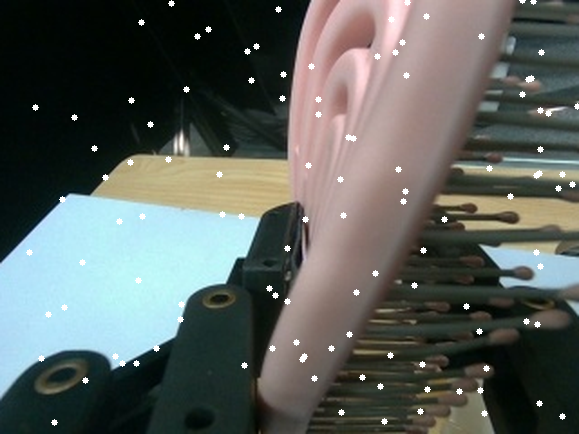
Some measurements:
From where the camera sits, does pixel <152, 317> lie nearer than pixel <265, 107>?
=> Yes
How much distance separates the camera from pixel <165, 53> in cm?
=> It's about 126.7 cm away.
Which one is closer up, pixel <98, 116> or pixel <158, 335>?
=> Should be pixel <158, 335>.
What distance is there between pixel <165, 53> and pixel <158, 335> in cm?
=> About 117.4 cm, straight-line.
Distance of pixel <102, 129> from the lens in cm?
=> Maybe 119.5 cm.
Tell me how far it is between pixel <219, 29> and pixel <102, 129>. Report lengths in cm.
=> About 48.2 cm.
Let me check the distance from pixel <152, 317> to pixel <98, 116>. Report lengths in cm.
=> It comes to 103.6 cm.
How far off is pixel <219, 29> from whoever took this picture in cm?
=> Pixel <219, 29> sits about 127.5 cm away.
